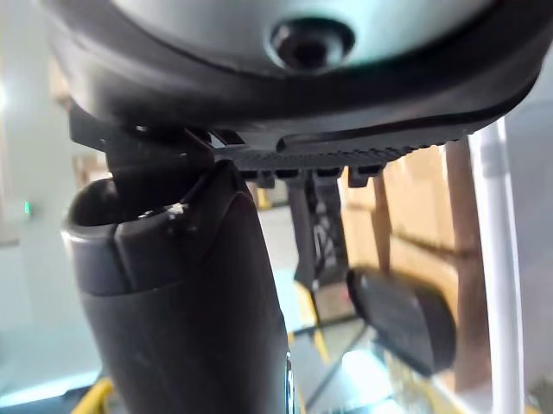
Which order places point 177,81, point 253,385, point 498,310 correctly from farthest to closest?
point 498,310 → point 253,385 → point 177,81

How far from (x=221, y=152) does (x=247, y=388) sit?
6.5 cm

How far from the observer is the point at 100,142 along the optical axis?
2.43 inches

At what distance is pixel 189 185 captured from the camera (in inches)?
2.39

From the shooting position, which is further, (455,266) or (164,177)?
(455,266)

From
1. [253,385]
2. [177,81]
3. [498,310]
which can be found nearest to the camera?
[177,81]

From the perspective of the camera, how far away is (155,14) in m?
0.045

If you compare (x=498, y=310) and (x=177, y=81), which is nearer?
(x=177, y=81)

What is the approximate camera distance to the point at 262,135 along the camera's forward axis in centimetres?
6.6

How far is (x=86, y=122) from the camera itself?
2.45 inches

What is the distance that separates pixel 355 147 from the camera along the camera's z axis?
7.7cm

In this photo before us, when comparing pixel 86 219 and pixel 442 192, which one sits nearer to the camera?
pixel 86 219

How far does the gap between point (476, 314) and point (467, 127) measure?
16.23 inches

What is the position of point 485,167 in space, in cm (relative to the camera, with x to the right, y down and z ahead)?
(21.4, -4.5, 27.5)

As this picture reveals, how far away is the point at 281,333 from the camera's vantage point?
8.7cm

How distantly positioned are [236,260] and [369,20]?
55 millimetres

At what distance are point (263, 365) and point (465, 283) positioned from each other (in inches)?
15.11

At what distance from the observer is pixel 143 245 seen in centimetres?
4.9

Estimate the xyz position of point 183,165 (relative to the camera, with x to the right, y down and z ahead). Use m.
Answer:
(-0.023, -0.011, 0.061)

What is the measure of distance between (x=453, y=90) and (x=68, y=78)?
0.255ft

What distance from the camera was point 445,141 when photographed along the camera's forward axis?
0.246ft

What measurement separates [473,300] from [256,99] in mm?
435

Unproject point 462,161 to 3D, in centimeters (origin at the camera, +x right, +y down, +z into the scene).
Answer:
(21.7, -5.9, 31.5)
